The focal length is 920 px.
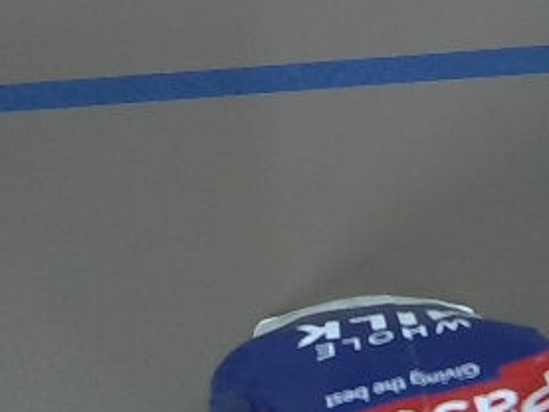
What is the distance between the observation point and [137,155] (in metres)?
0.329

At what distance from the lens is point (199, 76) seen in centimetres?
32.9

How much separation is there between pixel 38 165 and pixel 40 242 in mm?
27

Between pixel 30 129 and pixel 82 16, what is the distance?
0.044 metres

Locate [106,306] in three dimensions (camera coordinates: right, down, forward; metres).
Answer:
(-0.057, 0.034, 0.325)

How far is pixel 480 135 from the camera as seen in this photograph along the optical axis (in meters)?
0.318

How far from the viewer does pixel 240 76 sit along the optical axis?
328mm

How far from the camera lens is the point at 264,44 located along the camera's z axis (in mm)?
328

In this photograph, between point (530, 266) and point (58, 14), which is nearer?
point (530, 266)

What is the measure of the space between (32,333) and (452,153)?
15.7 centimetres

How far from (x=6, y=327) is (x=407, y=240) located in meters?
0.140

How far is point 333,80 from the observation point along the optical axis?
1.064 feet

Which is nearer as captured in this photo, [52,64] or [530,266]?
[530,266]

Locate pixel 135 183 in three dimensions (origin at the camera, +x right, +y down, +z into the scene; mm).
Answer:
(-48, -8, 328)

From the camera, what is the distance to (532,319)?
1.022ft

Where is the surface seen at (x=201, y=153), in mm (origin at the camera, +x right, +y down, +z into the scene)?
(-26, -19, 327)

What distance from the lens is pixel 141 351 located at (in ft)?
1.059

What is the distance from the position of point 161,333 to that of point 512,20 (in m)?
0.164

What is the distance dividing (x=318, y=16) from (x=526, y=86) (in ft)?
0.256

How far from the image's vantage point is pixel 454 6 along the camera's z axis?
322 mm
